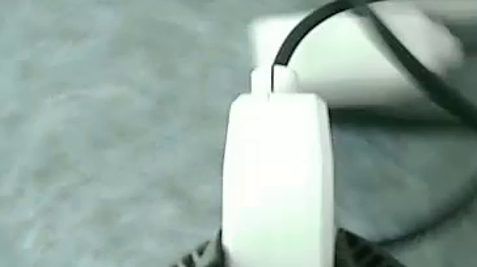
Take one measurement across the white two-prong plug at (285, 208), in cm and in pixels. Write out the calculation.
True span ≈ 2.3 cm
Edges: (222, 208), (333, 208)
Apparent span = 333 − 222 = 111 px
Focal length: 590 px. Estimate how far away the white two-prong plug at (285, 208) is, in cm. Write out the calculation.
Depth = focal length × true span ÷ apparent span = 590 × 2.3 ÷ 111 = 12.2 cm
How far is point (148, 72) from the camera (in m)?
0.203
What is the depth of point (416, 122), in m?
0.189
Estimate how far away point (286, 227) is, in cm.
11.7
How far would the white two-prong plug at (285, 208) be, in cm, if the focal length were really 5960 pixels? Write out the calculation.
Depth = focal length × true span ÷ apparent span = 5960 × 2.3 ÷ 111 = 123.5 cm
